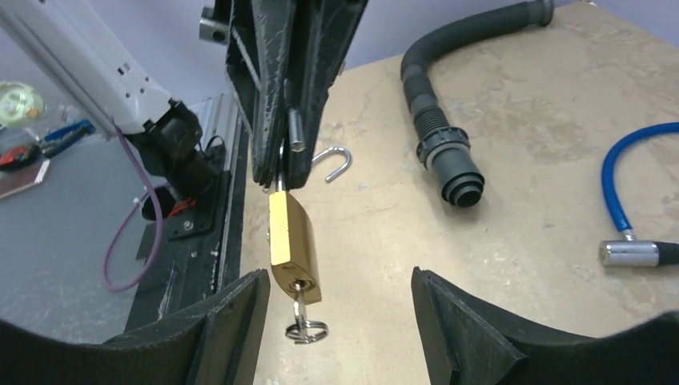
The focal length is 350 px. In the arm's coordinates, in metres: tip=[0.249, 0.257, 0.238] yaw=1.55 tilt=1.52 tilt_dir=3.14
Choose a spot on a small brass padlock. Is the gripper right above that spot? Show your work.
Small brass padlock: at (292, 241)
Spot straight below the gripper: below the image
Offset right in the image ≈ -0.008 m
Offset up in the image ≈ -0.004 m
Image right, in the arm's axes = (cos(yaw), sin(yaw)) = (cos(1.55), sin(1.55)) = (0.021, 1.000)
Image up, in the arm's axes = (-sin(yaw), cos(yaw)) = (-1.000, 0.021)
Move = offset right × image right + offset up × image up = -0.008 × (0.021, 1.000) + (-0.004) × (-1.000, 0.021) = (0.004, -0.008) m
New position = tip + move = (0.249, 0.257) + (0.004, -0.008) = (0.253, 0.249) m
Distance to move = √(0.004² + (-0.008)²) = 0.009 m
Lined up (within 0.02 m)? 0.009 < 0.02, so yes
